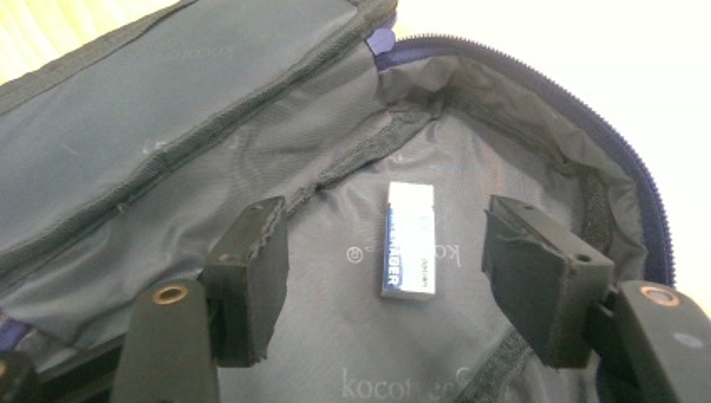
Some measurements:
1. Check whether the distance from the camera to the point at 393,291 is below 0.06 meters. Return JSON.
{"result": false}
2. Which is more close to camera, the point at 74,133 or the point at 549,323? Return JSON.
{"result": "point at 549,323"}
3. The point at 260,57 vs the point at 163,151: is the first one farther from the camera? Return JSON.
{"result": true}
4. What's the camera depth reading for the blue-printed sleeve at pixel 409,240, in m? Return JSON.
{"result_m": 0.133}
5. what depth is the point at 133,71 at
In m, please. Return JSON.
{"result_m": 0.151}
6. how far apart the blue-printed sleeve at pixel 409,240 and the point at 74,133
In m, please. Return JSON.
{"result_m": 0.130}
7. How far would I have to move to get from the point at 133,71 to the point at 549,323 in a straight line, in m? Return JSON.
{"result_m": 0.172}
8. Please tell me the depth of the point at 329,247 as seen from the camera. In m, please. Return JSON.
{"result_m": 0.140}
